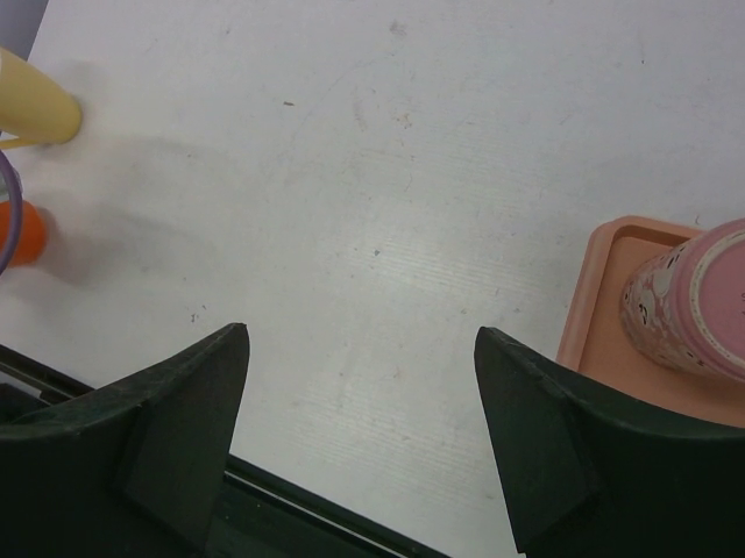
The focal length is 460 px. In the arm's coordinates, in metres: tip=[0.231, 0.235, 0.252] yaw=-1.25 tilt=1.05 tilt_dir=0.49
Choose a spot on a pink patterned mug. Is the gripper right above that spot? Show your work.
Pink patterned mug: pixel (683, 299)
Going straight down, the gripper lands at: (452, 345)
Gap right in the picture: about 0.133 m
Gap up in the picture: about 0.021 m
Picture right, in the arm's axes = (cos(yaw), sin(yaw)) = (cos(-1.25), sin(-1.25)) = (0.315, -0.949)
Picture up, in the arm's axes = (-sin(yaw), cos(yaw)) = (0.949, 0.315)
Move = gap right * picture right + gap up * picture up = 0.133 * (0.315, -0.949) + 0.021 * (0.949, 0.315) = (0.062, -0.120) m
Target = tip + move = (0.231, 0.235) + (0.062, -0.120) = (0.293, 0.115) m
Length of the move = sqrt(0.062^2 + (-0.120)^2) = 0.135 m
Lined up (within 0.02 m)? 0.135 >= 0.02, so no
